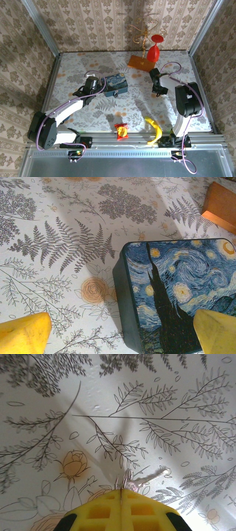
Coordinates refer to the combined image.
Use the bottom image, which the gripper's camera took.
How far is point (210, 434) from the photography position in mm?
121

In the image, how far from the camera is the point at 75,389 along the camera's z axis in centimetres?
9.3

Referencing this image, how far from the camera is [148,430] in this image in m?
0.109

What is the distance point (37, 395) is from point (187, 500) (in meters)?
0.142

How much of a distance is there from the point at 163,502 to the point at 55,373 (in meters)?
0.125

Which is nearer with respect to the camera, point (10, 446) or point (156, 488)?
point (10, 446)

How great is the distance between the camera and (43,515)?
0.100 metres

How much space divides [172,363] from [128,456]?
7.6 cm

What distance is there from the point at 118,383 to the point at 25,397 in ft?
0.196

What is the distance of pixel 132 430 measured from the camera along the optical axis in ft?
0.347

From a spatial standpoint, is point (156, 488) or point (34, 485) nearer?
point (34, 485)

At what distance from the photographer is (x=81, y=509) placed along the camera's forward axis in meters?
0.067

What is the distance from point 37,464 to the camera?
0.311ft

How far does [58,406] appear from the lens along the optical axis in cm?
9.3

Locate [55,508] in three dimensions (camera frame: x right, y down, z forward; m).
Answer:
(-0.045, 0.047, 0.101)

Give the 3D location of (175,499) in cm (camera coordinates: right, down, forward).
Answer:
(4.8, 4.9, 12.3)
